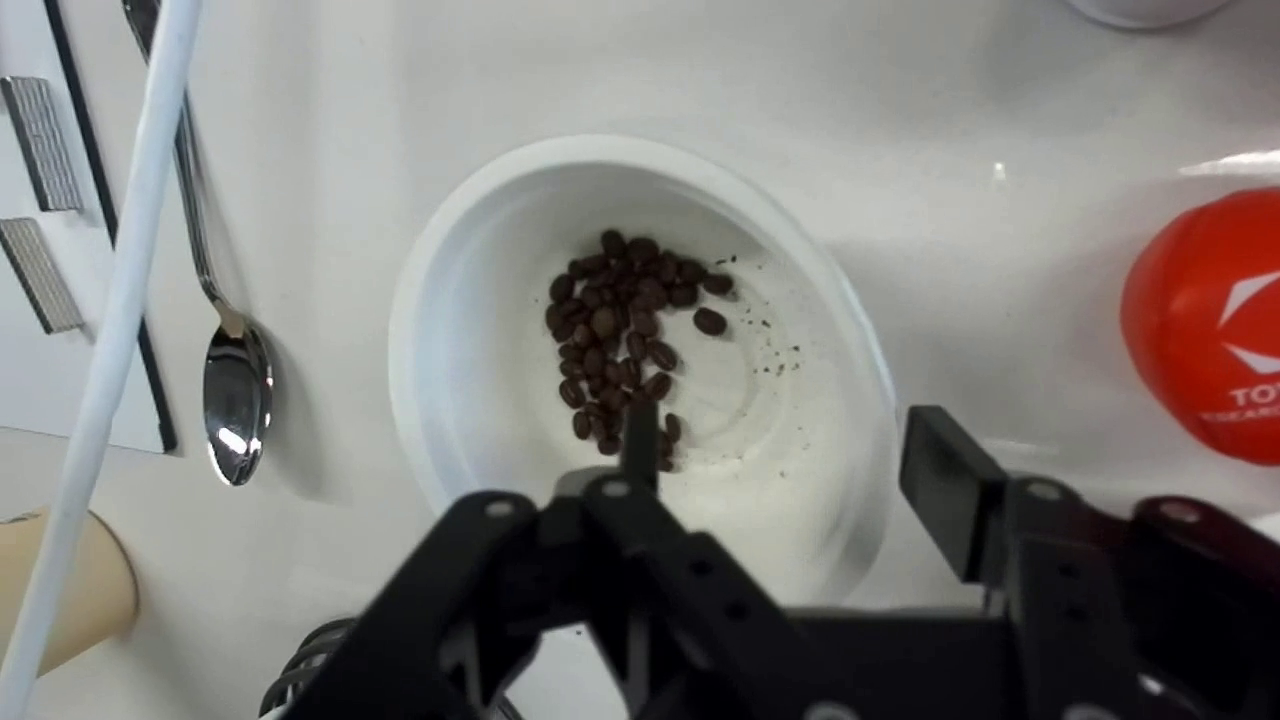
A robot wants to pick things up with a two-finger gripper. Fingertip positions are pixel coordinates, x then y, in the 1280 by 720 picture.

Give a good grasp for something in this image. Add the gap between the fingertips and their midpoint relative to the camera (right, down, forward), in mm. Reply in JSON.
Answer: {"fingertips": [[201, 361], [304, 348]], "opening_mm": 71, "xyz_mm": [-177, -4, 328]}

